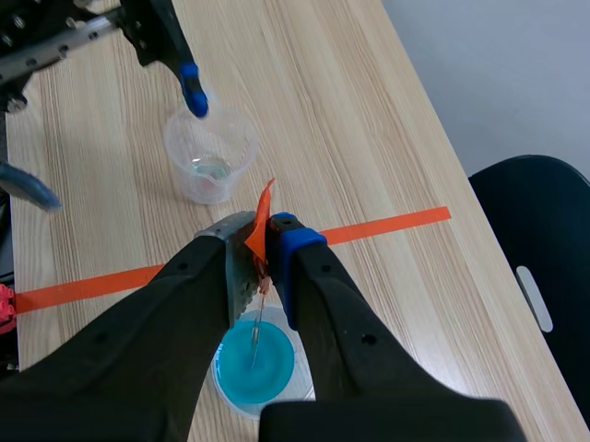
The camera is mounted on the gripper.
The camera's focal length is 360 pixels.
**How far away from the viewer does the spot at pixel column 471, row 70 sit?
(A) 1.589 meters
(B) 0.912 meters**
(B) 0.912 meters

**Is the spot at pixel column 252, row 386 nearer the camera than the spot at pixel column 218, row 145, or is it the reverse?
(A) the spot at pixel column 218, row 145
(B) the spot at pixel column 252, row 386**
(B) the spot at pixel column 252, row 386

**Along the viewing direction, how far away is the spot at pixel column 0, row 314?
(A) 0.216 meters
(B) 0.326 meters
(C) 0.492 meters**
(B) 0.326 meters

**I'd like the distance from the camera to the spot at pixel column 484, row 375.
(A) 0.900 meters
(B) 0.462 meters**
(B) 0.462 meters

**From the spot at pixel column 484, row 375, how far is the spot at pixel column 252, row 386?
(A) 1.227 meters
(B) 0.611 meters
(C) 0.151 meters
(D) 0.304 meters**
(D) 0.304 meters

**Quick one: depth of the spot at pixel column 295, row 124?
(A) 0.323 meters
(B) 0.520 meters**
(B) 0.520 meters

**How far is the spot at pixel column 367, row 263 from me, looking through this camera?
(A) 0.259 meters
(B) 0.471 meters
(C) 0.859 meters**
(B) 0.471 meters

